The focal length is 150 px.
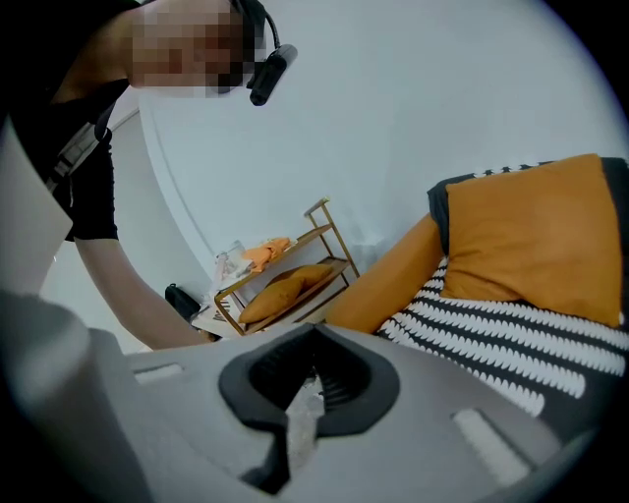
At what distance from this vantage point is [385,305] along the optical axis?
37.7 cm

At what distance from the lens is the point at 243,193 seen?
878 mm

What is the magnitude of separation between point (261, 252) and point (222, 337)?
697 millimetres

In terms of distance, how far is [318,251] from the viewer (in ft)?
3.449

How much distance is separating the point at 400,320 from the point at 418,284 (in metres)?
0.154

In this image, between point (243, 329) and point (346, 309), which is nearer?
point (346, 309)

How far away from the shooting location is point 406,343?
30.3 centimetres

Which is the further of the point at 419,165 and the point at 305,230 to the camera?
the point at 305,230

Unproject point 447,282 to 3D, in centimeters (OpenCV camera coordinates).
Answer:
(40.3, 10.4, 35.5)

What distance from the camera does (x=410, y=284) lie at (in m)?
0.418

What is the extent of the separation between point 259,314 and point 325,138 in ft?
3.784

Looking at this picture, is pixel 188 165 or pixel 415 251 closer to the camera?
pixel 415 251

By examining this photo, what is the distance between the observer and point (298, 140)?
0.971 meters

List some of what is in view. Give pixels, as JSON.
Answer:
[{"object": "orange cushion", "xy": [531, 236]}, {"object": "blanket", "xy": [510, 334]}]

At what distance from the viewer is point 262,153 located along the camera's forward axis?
89.7 centimetres

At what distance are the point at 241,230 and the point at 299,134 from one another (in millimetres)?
841

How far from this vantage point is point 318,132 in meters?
0.897

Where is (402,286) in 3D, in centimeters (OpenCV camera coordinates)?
(26.3, 11.5, 40.1)
